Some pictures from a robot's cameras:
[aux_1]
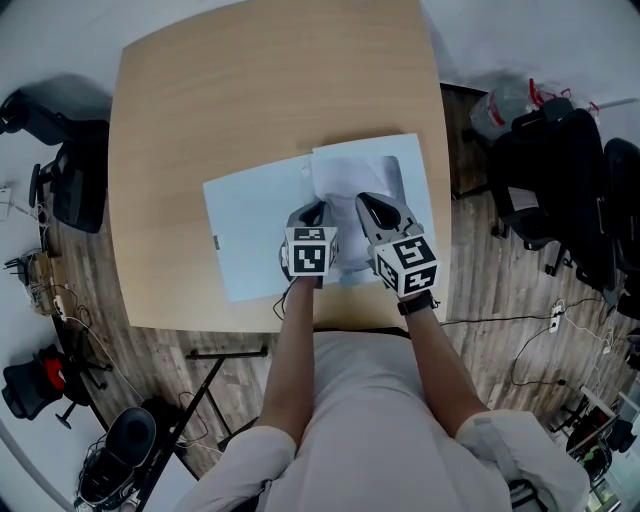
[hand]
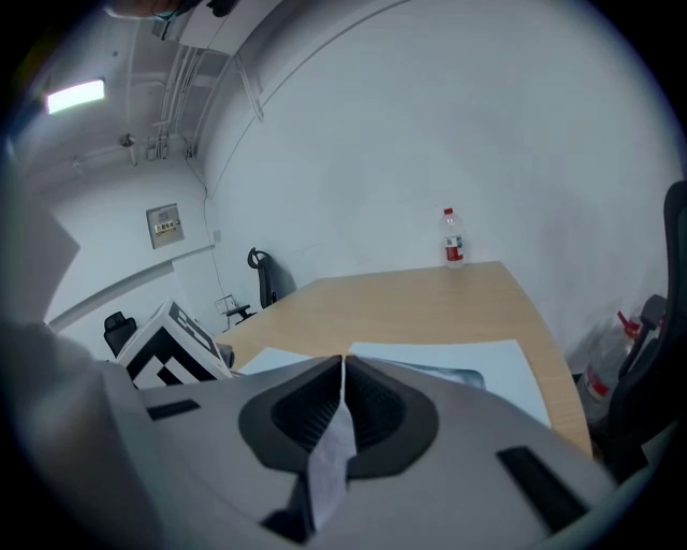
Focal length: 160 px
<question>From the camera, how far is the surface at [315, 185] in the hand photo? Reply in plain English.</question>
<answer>The distance between the lens and the surface at [315, 185] in the hand photo is 81.7 cm.</answer>
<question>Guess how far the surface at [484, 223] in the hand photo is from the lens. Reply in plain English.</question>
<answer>From where the picture was taken, the surface at [484, 223] in the hand photo is about 48.1 cm away.</answer>
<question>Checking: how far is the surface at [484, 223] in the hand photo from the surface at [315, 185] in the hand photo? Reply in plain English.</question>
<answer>In the real scene, the surface at [484, 223] in the hand photo and the surface at [315, 185] in the hand photo are separated by 82.3 cm, point to point.</answer>
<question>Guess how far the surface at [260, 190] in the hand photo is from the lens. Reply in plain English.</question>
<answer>The camera is separated from the surface at [260, 190] in the hand photo by 107.7 cm.</answer>
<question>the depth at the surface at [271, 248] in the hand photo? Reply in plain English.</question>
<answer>Seen from the camera, the surface at [271, 248] in the hand photo lies at a depth of 124.1 cm.</answer>
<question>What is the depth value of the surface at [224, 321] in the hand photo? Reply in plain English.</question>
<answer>The camera depth at the surface at [224, 321] in the hand photo is 194.5 cm.</answer>
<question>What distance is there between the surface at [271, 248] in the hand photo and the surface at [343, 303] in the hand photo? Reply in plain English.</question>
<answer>The direct distance between the surface at [271, 248] in the hand photo and the surface at [343, 303] in the hand photo works out to 94.1 cm.</answer>
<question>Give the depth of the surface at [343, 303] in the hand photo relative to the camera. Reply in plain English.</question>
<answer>Along the camera's viewing axis, the surface at [343, 303] in the hand photo is 59.1 cm out.</answer>
